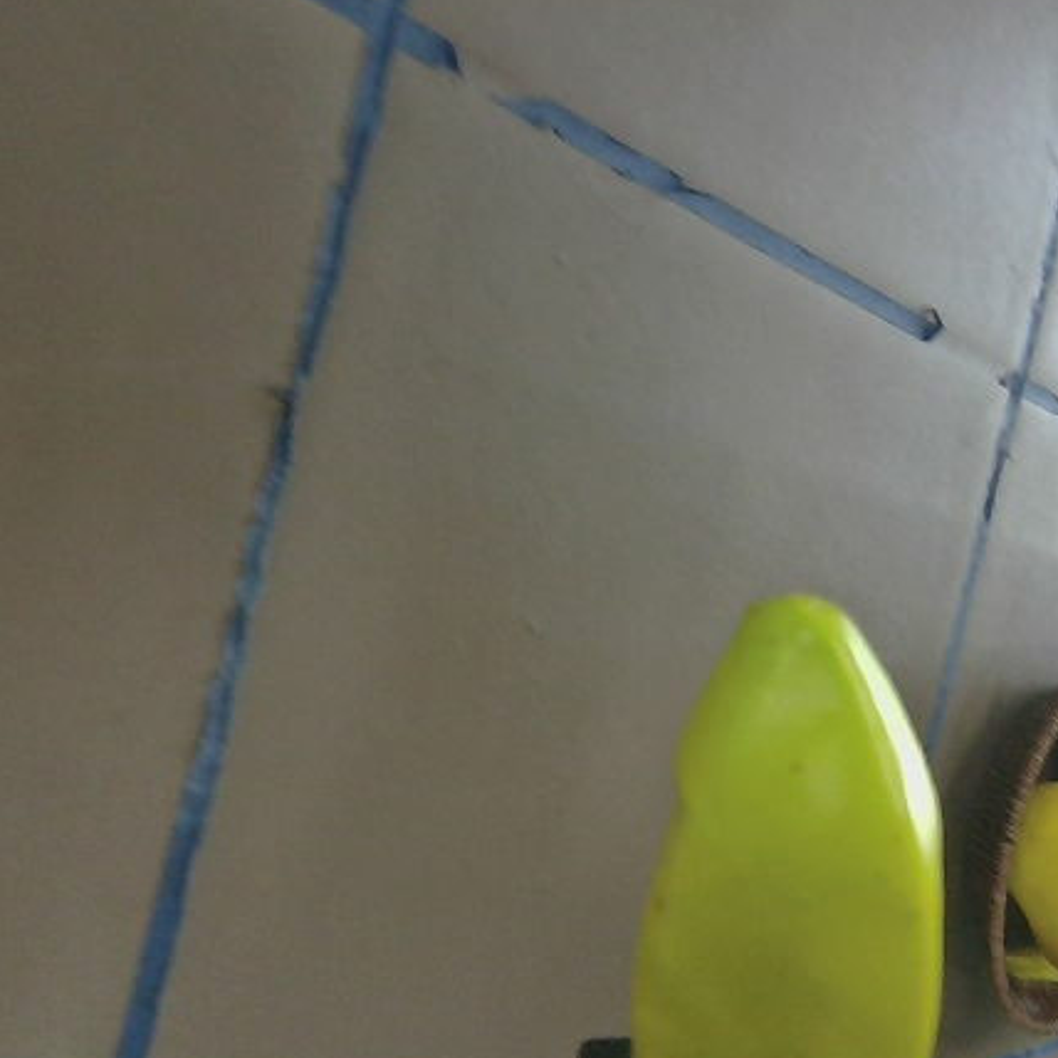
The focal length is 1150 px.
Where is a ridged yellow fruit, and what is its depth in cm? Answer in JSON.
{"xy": [794, 925], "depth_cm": 12.0}
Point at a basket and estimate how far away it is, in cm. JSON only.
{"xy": [1046, 1007], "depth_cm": 63.8}
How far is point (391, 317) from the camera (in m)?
0.342
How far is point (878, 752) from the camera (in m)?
0.126
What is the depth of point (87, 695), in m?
0.300
